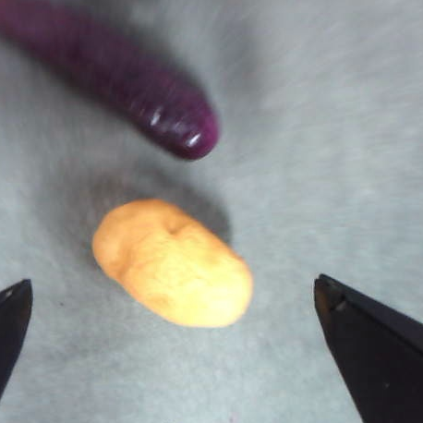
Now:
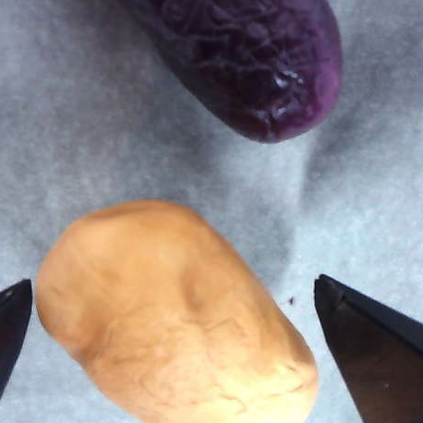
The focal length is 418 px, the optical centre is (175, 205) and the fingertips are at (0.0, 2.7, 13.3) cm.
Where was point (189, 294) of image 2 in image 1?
[168, 226]
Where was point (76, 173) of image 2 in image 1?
[101, 199]
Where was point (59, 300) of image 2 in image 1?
[106, 244]
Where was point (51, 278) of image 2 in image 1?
[101, 235]
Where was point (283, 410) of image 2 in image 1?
[230, 283]
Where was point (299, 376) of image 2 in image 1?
[234, 265]
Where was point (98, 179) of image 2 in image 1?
[113, 201]
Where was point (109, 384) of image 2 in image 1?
[137, 282]
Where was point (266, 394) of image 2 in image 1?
[218, 275]
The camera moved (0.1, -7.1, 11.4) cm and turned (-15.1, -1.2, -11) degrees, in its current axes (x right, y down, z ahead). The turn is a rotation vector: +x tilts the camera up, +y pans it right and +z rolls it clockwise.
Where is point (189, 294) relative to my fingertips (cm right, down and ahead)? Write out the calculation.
Match in image 1: (168, 226)
Lens distortion: small
Without the rotation = (168, 226) rotated by (15.1, 1.2, 11) degrees = (183, 114)
Shift in y = 114 - 294 = -180 px
Pixels from centre = 114 - 205 = -91 px
Depth = (focal length · move down - pixels from centre · move ahead) / shift = (418 · (-7.1) - (-91) · 11.4) / (-180) = (-2967.8 - (-1037.4)) / (-180) = -1930.4 / (-180) = 10.7 cm
Right of the camera = (x - centre x) · depth / focal length = (189 - 175) · 10.7 / 418 = 0.4 cm
Down from the camera = (y - centre y) · depth / focal length = (294 - 205) · 10.7 / 418 = 2.3 cm
From the fingertips = (right, down, depth) - fingertips = (0.4, 2.3, 10.7) - (0.0, 2.7, 13.3) = (0.4, -0.4, -2.6) cm
Would the fingertips close on that exact spot? maybe
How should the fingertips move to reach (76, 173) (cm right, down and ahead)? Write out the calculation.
Match in image 1: (101, 199)
Lens distortion: small
Without the rotation = (101, 199) rotated by (15.1, 1.2, 11) degrees = (120, 73)
Shift in y = 73 - 173 = -100 px
Pixels from centre = 73 - 205 = -132 px
Depth = (focal length · move down - pixels from centre · move ahead) / shift = (418 · (-7.1) - (-132) · 11.4) / (-100) = (-2967.8 - (-1504.8)) / (-100) = -1463 / (-100) = 14.6 cm
Right of the camera = (x - centre x) · depth / focal length = (76 - 175) · 14.6 / 418 = -3.5 cm
Down from the camera = (y - centre y) · depth / focal length = (173 - 205) · 14.6 / 418 = -1.1 cm
From the fingertips = (right, down, depth) - fingertips = (-3.5, -1.1, 14.6) - (0.0, 2.7, 13.3) = (-3.5, -3.8, 1.3) cm
Would the fingertips close on that exact spot? no
